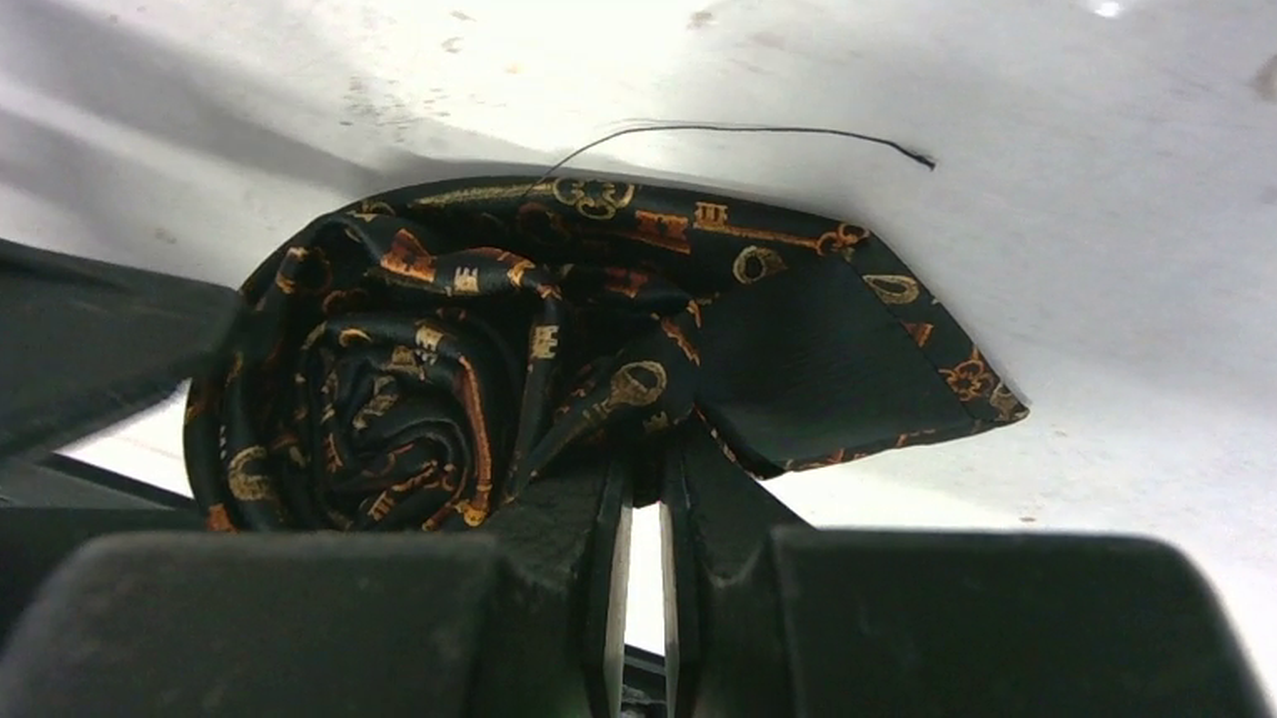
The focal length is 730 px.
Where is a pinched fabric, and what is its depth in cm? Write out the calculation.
Position in the image: (499, 324)
Opposite edges: (189, 399), (913, 276)
Size in pixels = √((913 - 189)² + (399 - 276)²) = 734 px
Real size ≈ 12.5 cm
Depth = focal length × real size / size in pixels = 730 × 12.5 / 734 = 12.4 cm
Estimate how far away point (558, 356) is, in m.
0.119
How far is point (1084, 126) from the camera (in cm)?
9.1
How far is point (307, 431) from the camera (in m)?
0.130
